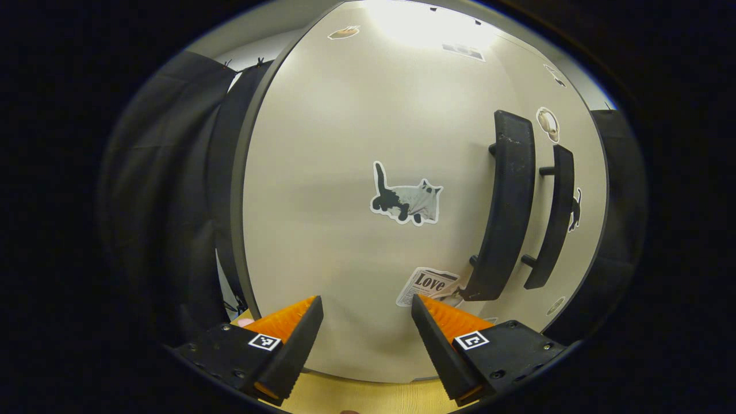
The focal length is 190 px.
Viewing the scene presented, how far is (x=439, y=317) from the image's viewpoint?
0.321 feet

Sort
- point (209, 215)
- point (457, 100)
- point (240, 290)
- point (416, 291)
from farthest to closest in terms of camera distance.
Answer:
1. point (240, 290)
2. point (209, 215)
3. point (416, 291)
4. point (457, 100)

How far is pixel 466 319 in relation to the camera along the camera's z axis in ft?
0.291

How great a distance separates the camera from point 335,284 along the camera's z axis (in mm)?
137

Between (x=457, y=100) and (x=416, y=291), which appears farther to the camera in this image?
(x=416, y=291)

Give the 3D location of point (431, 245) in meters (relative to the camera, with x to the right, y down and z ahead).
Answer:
(0.046, 0.029, 0.123)

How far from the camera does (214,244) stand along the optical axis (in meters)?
0.576

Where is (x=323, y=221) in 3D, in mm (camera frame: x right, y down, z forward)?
(-32, 10, 129)

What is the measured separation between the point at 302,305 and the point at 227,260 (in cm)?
78.6

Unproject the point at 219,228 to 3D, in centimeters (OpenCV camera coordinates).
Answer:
(-63.8, 9.3, 60.1)

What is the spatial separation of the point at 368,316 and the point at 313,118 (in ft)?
0.634

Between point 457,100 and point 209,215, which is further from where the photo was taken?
point 209,215

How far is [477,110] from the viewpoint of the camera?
101mm

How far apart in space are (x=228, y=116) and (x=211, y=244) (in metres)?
0.637

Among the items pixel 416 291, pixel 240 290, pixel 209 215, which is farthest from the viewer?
pixel 240 290

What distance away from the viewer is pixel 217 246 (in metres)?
0.593

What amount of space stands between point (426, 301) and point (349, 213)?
97 mm

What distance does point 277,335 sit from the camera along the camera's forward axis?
0.074 meters

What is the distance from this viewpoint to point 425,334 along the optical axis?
0.304 feet

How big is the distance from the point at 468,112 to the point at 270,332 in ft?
0.706

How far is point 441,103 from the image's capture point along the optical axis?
0.105 meters
